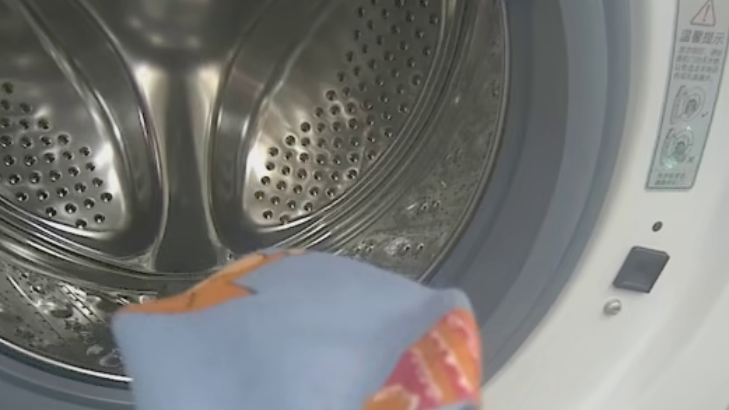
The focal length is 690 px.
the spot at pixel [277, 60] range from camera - 0.515 m.
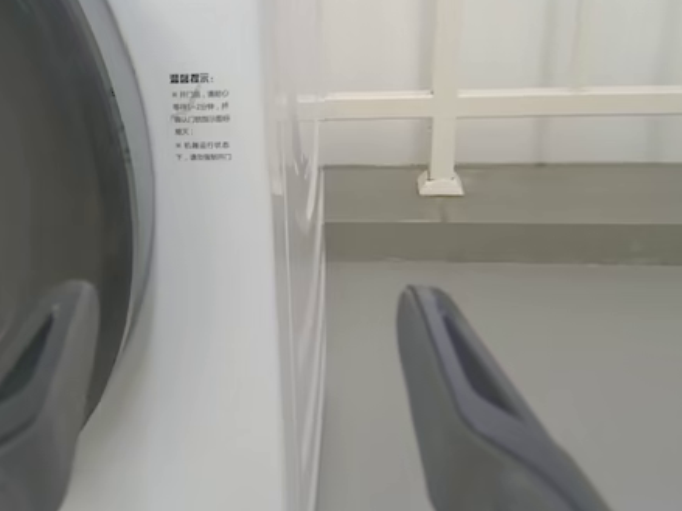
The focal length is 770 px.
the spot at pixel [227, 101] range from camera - 0.344 m.
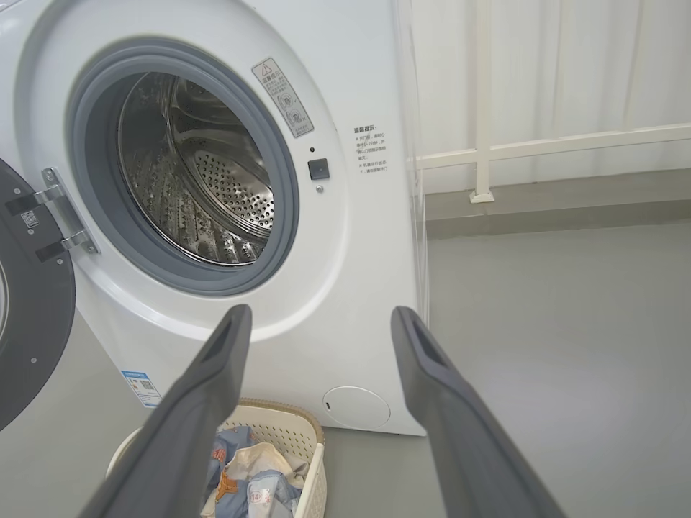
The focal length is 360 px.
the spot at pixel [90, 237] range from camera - 0.478 m.
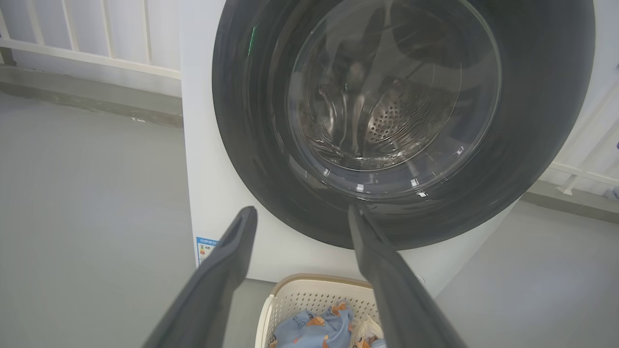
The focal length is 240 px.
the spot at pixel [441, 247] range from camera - 0.447 m.
